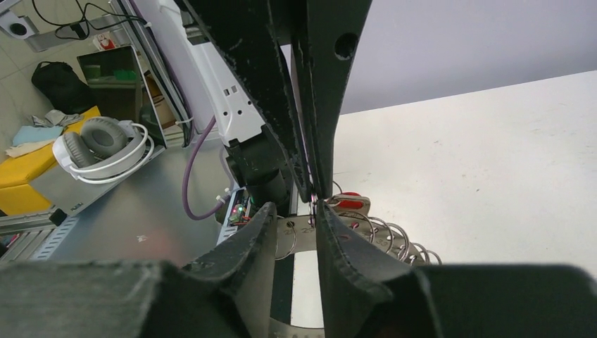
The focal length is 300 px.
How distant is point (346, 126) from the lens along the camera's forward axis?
2.133ft

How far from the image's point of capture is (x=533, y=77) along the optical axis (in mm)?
686

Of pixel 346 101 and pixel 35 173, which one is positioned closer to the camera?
pixel 346 101

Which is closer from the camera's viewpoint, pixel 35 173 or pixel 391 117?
pixel 391 117

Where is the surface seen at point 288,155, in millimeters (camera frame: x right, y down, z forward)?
(-4, -6, 119)

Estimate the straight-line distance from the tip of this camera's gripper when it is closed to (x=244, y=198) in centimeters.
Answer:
40.8

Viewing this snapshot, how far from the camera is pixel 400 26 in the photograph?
0.631 meters

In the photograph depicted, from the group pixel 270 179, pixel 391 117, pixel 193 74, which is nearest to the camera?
pixel 270 179

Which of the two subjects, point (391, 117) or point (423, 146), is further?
point (391, 117)

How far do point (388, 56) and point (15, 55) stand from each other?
2.827 m

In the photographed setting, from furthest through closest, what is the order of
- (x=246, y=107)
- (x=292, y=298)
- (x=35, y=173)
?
(x=35, y=173), (x=246, y=107), (x=292, y=298)

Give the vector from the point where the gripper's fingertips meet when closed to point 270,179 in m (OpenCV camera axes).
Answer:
(-0.042, -0.006, 0.312)

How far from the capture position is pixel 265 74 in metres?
0.093

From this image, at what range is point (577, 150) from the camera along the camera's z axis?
0.456m

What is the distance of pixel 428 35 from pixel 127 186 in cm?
72.4

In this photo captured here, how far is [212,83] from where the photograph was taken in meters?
0.378

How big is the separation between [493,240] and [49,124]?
2.890 meters

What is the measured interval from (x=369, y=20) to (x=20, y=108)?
2712 millimetres

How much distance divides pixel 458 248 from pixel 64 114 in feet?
9.479

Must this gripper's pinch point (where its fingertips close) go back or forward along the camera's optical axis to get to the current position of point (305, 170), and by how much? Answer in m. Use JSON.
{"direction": "back", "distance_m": 0.023}

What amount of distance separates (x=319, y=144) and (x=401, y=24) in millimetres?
625

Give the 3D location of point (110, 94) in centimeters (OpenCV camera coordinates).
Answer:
(-47.3, -19.4, 75.4)

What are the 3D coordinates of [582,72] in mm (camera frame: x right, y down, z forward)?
(629, -221, 670)

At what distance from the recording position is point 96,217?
0.600 meters

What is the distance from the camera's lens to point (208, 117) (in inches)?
30.04

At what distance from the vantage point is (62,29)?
0.608m

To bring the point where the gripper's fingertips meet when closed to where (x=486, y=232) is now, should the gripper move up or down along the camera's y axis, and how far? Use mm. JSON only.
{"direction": "down", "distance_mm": 59}
